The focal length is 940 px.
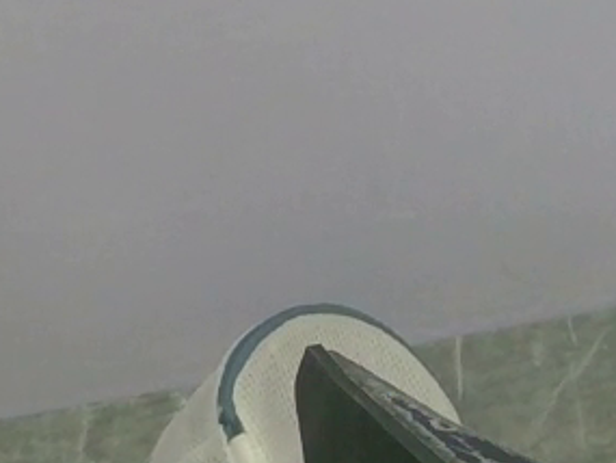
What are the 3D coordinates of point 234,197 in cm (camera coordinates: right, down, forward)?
(-5.2, -2.3, 65.2)

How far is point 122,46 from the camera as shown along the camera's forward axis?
580mm

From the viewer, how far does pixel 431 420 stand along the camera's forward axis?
0.12 meters

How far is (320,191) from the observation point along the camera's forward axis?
0.67 meters

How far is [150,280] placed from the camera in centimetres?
66.8

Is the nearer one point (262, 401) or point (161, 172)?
point (262, 401)

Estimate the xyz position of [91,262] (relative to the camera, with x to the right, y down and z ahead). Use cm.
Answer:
(-15.3, 2.2, 65.1)

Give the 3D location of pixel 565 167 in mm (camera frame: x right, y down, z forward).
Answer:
(169, -43, 698)

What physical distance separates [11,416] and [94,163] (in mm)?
222

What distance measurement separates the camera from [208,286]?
68.2 centimetres

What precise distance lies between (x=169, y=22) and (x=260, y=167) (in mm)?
120

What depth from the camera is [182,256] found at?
66.5 cm

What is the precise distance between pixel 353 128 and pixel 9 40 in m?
0.23

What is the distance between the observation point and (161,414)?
27.06 inches

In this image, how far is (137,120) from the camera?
1.989 ft

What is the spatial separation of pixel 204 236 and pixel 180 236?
0.02 metres

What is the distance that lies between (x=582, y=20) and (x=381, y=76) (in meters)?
0.13

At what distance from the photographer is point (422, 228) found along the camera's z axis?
0.70 meters

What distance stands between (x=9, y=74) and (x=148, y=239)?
0.502ft
